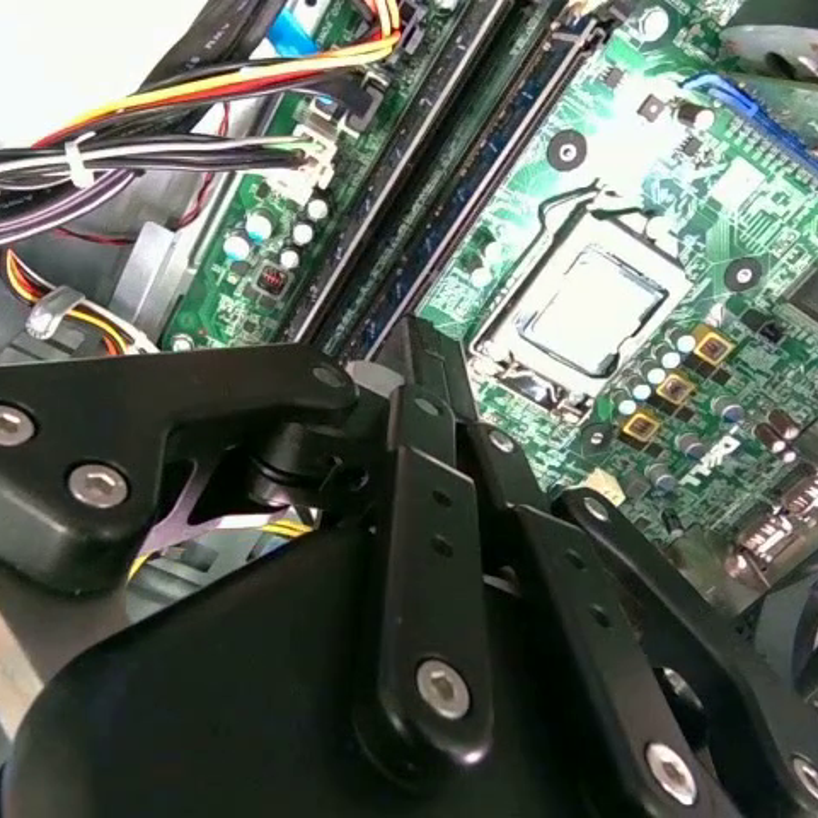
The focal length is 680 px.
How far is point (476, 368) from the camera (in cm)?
23.8
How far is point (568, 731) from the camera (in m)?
0.074
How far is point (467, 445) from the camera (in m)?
0.128
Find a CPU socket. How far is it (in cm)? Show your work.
Pixel: (600, 290)
Endpoints: (512, 388), (644, 239)
Size in pixels = √((644 − 512)² + (388 − 239)²) = 199 px
True size ≈ 6.5 cm
Depth = focal length × true size / size in pixels = 680 × 6.5 / 199 = 22.2 cm
